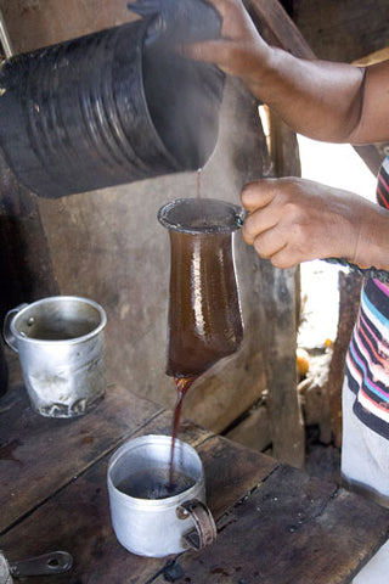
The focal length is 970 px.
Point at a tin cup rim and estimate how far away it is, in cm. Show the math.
Pixel: (153, 501)
Edges: (107, 470), (203, 477)
Apparent size = √((203 - 107)² + (477 - 470)²) = 96 px
Physical size ≈ 9.3 cm
Depth = focal length · physical size / apparent size = 970 · 9.3 / 96 = 94.0 cm
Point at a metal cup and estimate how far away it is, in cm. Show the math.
Pixel: (153, 509)
Edges: (136, 438), (178, 552)
Apparent size = √((178 - 136)² + (552 - 438)²) = 121 px
Physical size ≈ 11.9 cm
Depth = focal length · physical size / apparent size = 970 · 11.9 / 121 = 95.4 cm
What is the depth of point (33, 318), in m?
1.196
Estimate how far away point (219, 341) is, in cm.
100.1
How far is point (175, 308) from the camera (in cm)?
100.7
